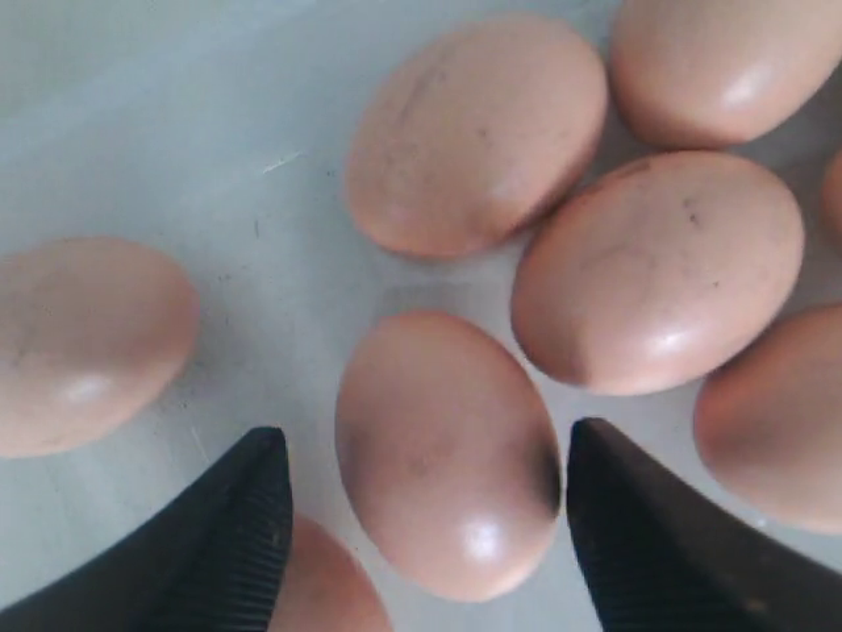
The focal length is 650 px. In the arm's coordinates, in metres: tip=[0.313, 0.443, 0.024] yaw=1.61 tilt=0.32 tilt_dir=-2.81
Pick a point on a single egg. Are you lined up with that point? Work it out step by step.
Single egg: at (447, 454)
Going straight down, the gripper lands at: (427, 472)
Gap right in the image: about 0.004 m
Gap up in the image: about 0.008 m
Image right, in the arm's axes = (cos(yaw), sin(yaw)) = (cos(1.61), sin(1.61)) = (-0.039, 0.999)
Image up, in the arm's axes = (-sin(yaw), cos(yaw)) = (-0.999, -0.039)
Move = gap right * image right + gap up * image up = 0.004 * (-0.039, 0.999) + 0.008 * (-0.999, -0.039) = (-0.008, 0.004) m
Target = tip + move = (0.313, 0.443) + (-0.008, 0.004) = (0.305, 0.447) m
Distance to move = sqrt((-0.008)^2 + 0.004^2) = 0.009 m
Lined up (within 0.02 m)? 0.009 < 0.02, so yes
